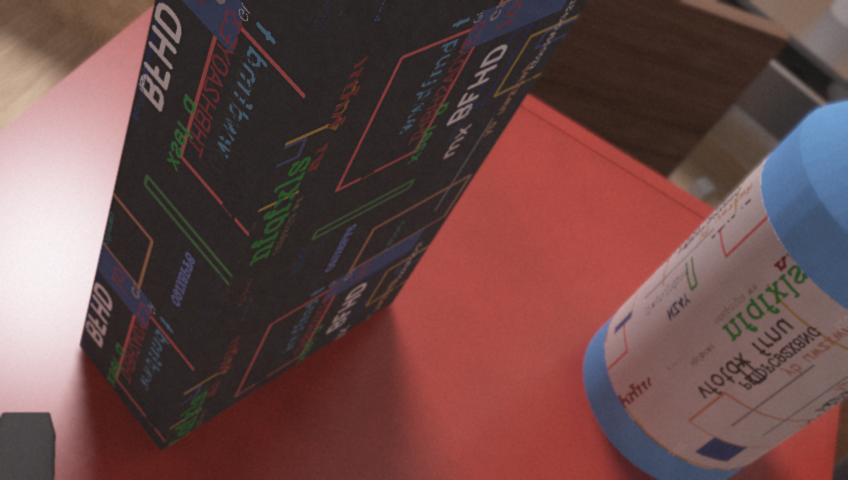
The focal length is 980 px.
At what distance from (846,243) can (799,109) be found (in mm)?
1340

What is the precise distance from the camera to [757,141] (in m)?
1.62

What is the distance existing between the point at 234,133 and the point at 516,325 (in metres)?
0.18

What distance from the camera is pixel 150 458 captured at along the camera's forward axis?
0.26 metres

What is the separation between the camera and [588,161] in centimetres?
40.6

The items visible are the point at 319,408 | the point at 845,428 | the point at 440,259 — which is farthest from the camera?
the point at 845,428

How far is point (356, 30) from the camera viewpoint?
0.16 meters

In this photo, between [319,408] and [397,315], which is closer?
[319,408]

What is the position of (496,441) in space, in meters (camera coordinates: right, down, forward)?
(0.023, 0.063, 0.307)

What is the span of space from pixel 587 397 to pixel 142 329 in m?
0.16

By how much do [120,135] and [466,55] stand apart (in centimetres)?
16.5

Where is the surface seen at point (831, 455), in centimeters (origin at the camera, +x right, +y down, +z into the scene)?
(14.9, 7.9, 35.9)

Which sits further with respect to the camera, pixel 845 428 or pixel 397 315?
pixel 845 428

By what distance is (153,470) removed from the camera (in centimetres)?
26.1

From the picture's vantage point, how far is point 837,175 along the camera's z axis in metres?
0.24

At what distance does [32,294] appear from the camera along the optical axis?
10.94 inches

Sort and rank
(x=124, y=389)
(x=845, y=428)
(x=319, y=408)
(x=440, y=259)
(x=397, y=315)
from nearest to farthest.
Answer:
(x=124, y=389) < (x=319, y=408) < (x=397, y=315) < (x=440, y=259) < (x=845, y=428)

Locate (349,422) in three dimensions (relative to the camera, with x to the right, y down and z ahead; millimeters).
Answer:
(-22, 54, 292)

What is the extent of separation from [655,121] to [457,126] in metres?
0.81

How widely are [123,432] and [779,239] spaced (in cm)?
18.2

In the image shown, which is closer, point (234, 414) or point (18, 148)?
point (234, 414)

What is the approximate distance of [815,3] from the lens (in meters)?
1.61

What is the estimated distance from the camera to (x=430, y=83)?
197 millimetres
